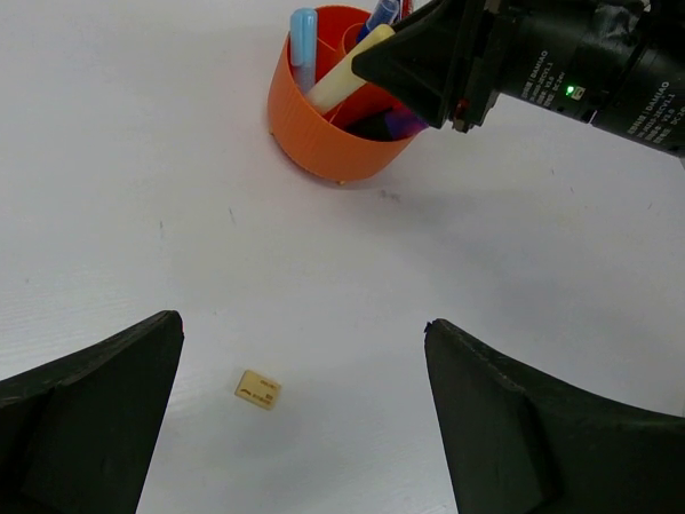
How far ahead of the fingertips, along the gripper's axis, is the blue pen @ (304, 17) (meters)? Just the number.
0.32
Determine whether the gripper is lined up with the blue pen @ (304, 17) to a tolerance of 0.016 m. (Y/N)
N
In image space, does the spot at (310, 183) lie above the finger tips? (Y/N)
Y
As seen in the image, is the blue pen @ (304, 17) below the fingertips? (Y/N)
N
